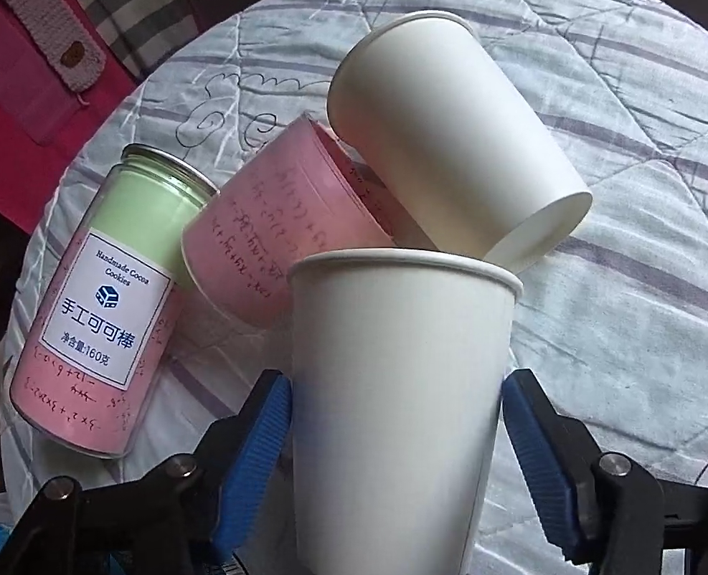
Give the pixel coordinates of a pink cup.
(275, 238)

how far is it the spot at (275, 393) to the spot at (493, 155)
8.9 cm.

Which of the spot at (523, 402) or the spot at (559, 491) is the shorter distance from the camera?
The spot at (559, 491).

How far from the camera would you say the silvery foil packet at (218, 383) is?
Not in frame.

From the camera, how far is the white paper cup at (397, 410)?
9.7 cm.

